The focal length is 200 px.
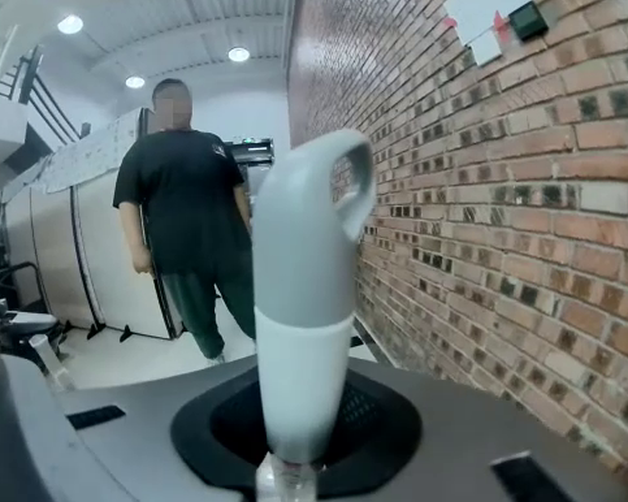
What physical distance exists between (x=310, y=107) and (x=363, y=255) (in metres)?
2.264

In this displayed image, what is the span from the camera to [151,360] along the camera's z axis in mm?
986

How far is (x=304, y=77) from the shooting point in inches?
94.06

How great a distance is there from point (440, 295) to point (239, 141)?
5921 mm

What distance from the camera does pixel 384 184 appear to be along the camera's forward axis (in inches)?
38.02

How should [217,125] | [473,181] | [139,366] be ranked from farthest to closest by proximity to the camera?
[217,125] > [139,366] > [473,181]

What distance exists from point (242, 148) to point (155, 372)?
5615mm

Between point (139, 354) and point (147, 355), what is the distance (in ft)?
0.257

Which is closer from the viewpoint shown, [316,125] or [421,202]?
[421,202]

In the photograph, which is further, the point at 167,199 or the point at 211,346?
the point at 211,346

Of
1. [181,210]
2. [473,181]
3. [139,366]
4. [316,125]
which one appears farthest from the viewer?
[316,125]

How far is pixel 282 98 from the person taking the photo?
4.761m

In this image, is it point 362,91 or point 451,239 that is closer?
point 451,239

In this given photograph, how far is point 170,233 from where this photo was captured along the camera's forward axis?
69.1 cm

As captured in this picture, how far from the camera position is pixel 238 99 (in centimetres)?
453.8

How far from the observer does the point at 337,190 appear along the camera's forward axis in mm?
1710

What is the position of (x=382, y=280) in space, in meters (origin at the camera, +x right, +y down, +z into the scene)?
(0.386, 0.163, 1.066)

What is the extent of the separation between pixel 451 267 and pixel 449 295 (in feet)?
0.331

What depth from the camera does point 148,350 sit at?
1.080m

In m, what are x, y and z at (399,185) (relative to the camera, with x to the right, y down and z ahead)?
(0.391, -0.297, 0.834)

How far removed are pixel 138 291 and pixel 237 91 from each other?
19.550 feet

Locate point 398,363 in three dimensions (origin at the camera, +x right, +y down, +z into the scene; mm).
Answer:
(446, 584, 904)

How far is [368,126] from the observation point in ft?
3.318
